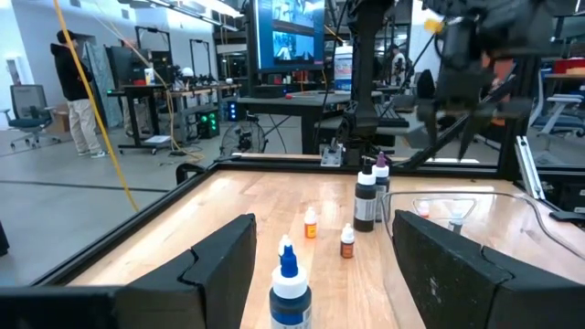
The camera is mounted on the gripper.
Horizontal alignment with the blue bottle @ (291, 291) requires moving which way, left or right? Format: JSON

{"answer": "left"}

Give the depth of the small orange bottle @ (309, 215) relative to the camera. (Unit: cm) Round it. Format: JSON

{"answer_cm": 47}

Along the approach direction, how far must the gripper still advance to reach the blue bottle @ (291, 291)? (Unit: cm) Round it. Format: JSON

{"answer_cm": 8}

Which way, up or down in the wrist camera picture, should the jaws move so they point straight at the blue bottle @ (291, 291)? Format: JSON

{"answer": "down"}

